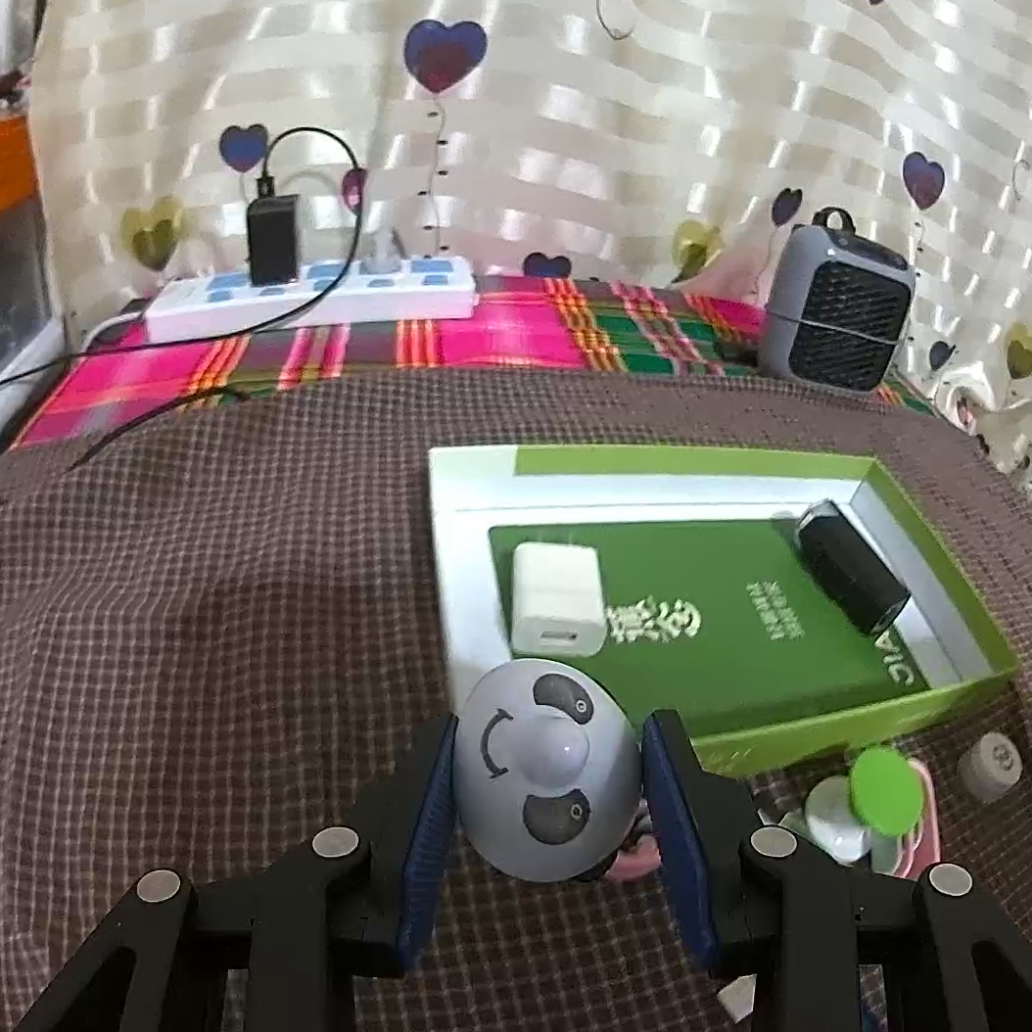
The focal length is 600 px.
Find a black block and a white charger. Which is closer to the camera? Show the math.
Black block: at (849, 566), depth ≈ 24.8 cm
White charger: at (556, 596), depth ≈ 21.3 cm
Depths: 21.3 < 24.8
Closer: white charger
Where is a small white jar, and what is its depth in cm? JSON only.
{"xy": [988, 770], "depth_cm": 18.6}
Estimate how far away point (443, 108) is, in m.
0.358
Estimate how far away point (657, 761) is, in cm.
10.0
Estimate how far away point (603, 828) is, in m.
0.104
